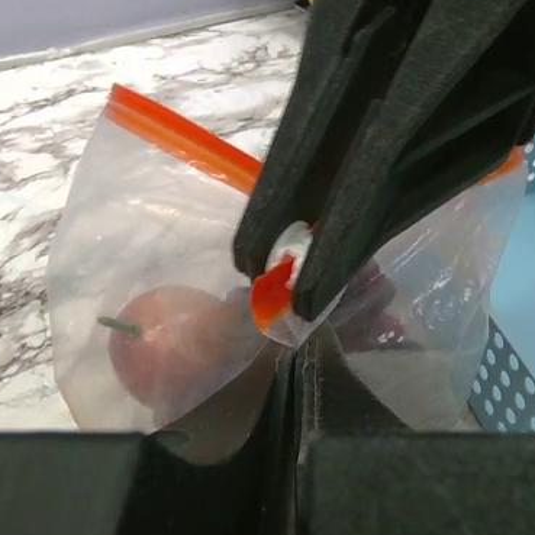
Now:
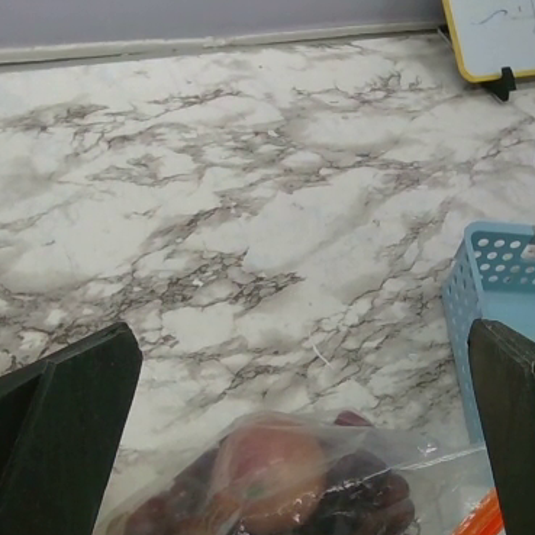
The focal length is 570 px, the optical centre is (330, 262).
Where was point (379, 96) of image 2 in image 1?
[249, 67]
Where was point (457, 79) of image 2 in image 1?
hidden
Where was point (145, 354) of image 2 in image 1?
[31, 360]
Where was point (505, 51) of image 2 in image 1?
hidden
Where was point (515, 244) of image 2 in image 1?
hidden
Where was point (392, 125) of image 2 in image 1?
[270, 88]
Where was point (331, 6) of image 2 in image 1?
out of view
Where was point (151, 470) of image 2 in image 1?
hidden
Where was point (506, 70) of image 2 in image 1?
hidden
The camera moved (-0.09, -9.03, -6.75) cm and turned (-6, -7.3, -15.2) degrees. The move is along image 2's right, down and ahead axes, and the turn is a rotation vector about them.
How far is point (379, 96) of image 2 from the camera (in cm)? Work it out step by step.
In image 1: (249, 67)
Lens distortion: small
With the camera's turn undone = (249, 67) rotated by (6, 7.3, 15.2) degrees = (383, -6)
Shift in y = -6 - 96 = -102 px
Pixels from centre = -6 - 262 = -268 px
Depth = (focal length * move down - pixels from centre * move ahead) / shift = (570 * (-9.03) - (-268) * (-6.75)) / (-102) = (-5147.1 - 1809) / (-102) = -6956.1 / (-102) = 68.2 cm
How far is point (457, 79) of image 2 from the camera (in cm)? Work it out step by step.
In image 1: hidden, so can't triangulate
Depth by eye ~ 73.3 cm
